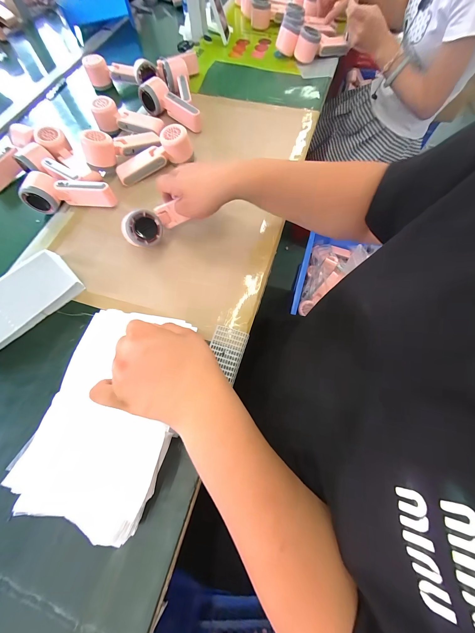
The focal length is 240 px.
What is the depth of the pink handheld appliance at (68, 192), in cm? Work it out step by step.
Edge pixels: (18, 188), (117, 204)
True size ≈ 18.9 cm
Apparent size = sqrt((117 - 18)^2 + (204 - 188)^2) = 100 px
Distance from the camera = focal length * true size / apparent size = 240 * 18.9 / 100 = 45.4 cm
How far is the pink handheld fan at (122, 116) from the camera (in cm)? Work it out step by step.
Edge pixels: (91, 105), (159, 134)
True size ≈ 16.9 cm
Apparent size = sqrt((159 - 91)^2 + (134 - 105)^2) = 74 px
Distance from the camera = focal length * true size / apparent size = 240 * 16.9 / 74 = 54.8 cm
